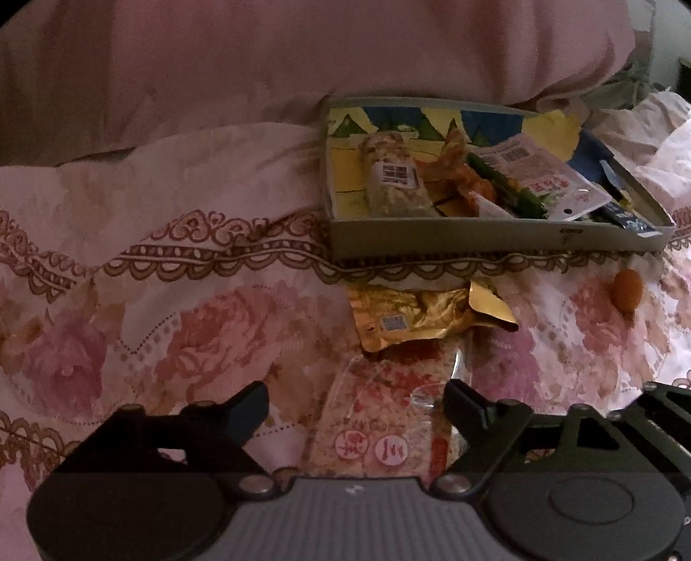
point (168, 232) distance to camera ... 21.4 centimetres
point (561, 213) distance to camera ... 22.8 centimetres
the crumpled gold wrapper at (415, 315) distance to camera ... 17.9 centimetres
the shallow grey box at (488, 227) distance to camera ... 21.1 centimetres
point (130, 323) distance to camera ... 19.1 centimetres
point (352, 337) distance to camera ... 18.4 centimetres
